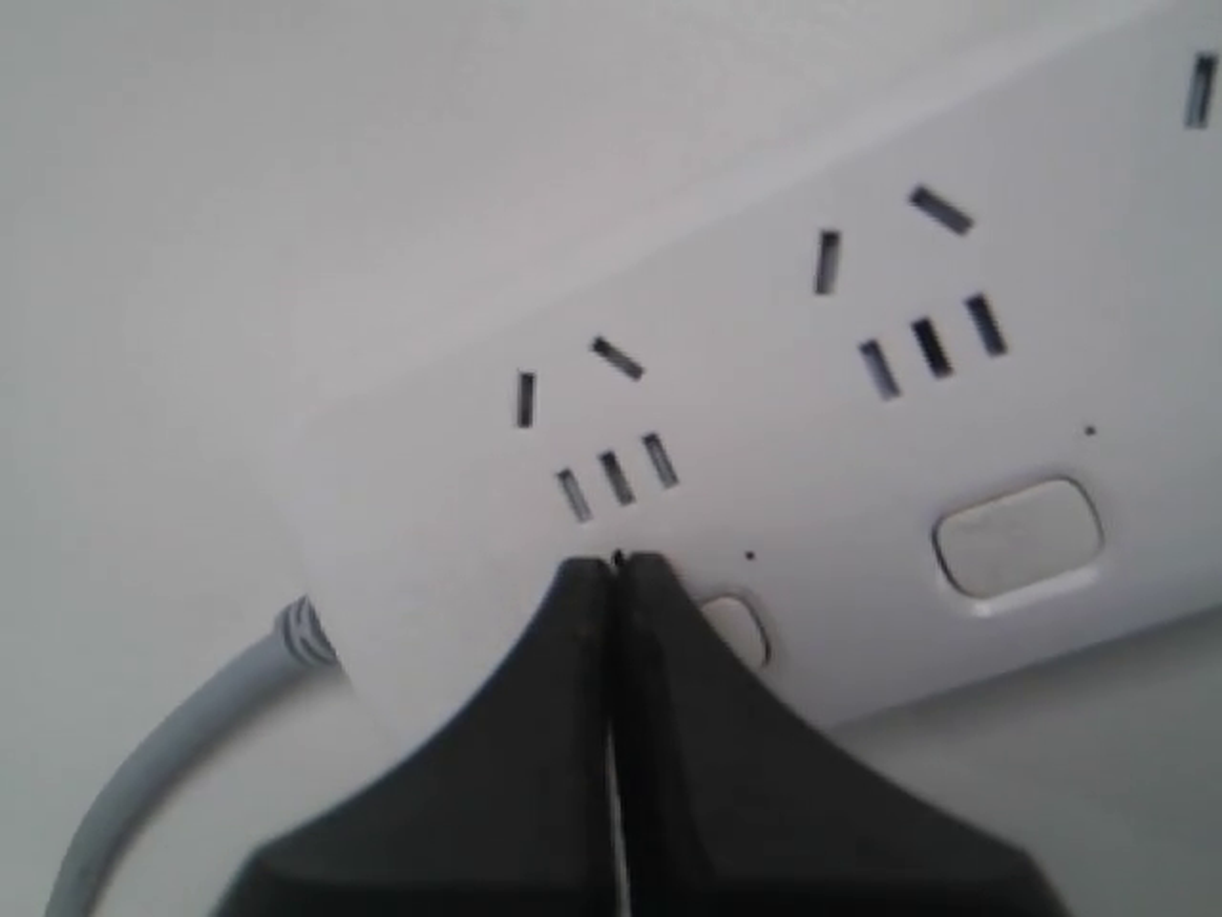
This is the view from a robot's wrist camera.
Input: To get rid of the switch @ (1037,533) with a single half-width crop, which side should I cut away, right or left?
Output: Right
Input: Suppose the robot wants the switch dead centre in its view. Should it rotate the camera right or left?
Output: Right
